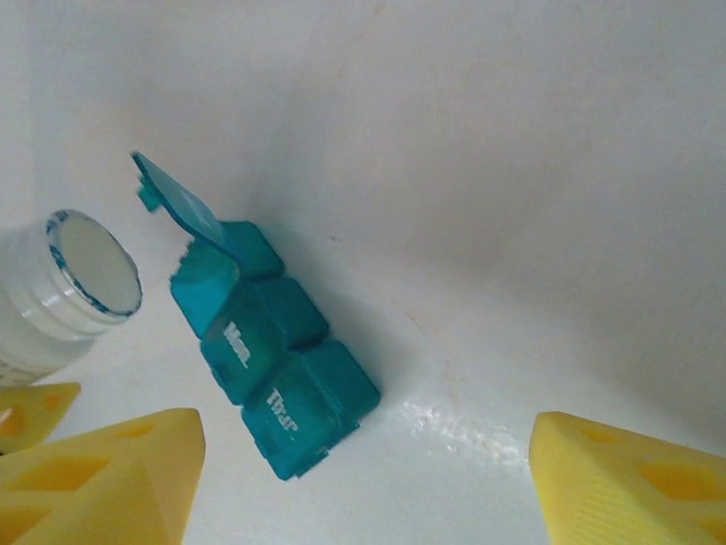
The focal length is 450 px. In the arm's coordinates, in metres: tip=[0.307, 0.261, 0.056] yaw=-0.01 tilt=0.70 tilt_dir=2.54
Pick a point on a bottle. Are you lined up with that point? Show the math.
Bottle: at (69, 278)
Spot straight below the gripper: (448, 378)
Gap right in the image: about -0.075 m
Gap up in the image: about 0.029 m
Image right, in the arm's axes = (cos(yaw), sin(yaw)) = (cos(-0.01), sin(-0.01)) = (1.000, -0.010)
Image up, in the arm's axes = (-sin(yaw), cos(yaw)) = (0.010, 1.000)
Move = gap right * image right + gap up * image up = -0.075 * (1.000, -0.010) + 0.029 * (0.010, 1.000) = (-0.075, 0.030) m
Goal = tip + move = (0.307, 0.261) + (-0.075, 0.030) = (0.232, 0.291) m
Length of the move = sqrt((-0.075)^2 + 0.030^2) = 0.081 m
Lined up (within 0.02 m)? 0.081 >= 0.02, so no
